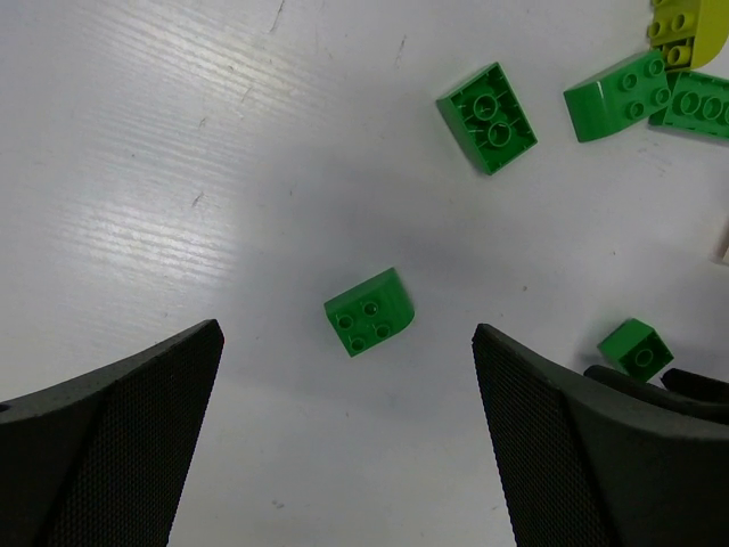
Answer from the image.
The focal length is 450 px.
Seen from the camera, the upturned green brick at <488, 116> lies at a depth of 23.0cm.
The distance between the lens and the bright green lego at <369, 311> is 25.4cm.
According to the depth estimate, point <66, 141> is 22.1cm from the camera.
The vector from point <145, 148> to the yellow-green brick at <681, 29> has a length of 28.4cm.
